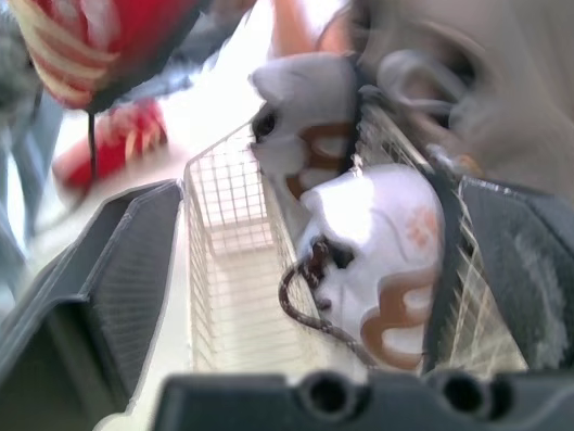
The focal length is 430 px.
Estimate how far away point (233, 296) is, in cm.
39.7
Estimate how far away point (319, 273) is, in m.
0.205
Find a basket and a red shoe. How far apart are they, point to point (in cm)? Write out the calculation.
Basket: pixel (240, 243), depth: about 43.7 cm
Red shoe: pixel (131, 131), depth: about 58.8 cm
Offset across the image: about 21.5 cm
Depth offset = 58.8 - 43.7 = 15.1 cm
Distance = sqrt(offset across the image^2 + depth offset^2) = sqrt(21.5^2 + 15.1^2) = 26.3 cm
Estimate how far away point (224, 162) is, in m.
0.387
